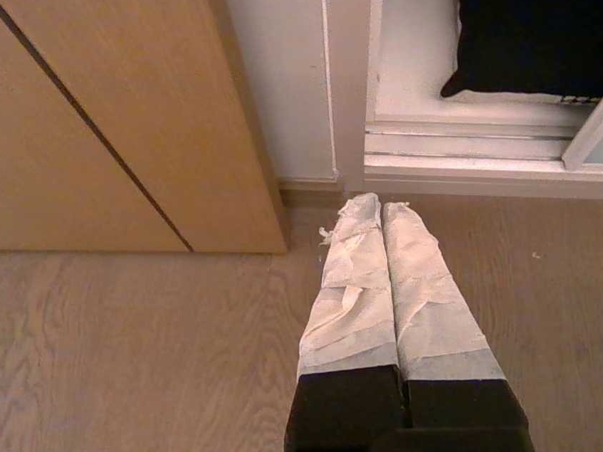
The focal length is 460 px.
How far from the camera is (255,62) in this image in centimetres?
52.8

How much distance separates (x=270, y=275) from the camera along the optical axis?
756mm

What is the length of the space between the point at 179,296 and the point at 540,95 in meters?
0.656

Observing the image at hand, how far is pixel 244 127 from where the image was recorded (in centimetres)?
44.6

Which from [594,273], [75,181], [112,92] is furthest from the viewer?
[594,273]

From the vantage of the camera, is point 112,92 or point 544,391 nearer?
point 112,92

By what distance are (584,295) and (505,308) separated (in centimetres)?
12.9

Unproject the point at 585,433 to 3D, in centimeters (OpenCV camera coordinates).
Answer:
(39.8, 29.0, 61.2)

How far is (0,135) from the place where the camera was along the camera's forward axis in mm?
475

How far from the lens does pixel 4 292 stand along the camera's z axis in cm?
78.3

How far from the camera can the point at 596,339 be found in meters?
0.663

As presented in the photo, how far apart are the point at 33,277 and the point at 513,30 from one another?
34.99 inches

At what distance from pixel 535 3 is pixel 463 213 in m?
0.374

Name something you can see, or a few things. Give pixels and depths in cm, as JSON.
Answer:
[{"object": "black garment", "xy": [553, 33], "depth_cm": 72.2}]

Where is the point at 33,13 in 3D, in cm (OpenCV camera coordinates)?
(-18.8, -15.0, 33.8)

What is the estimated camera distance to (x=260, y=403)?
26.48 inches

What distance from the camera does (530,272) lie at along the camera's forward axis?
0.717 m
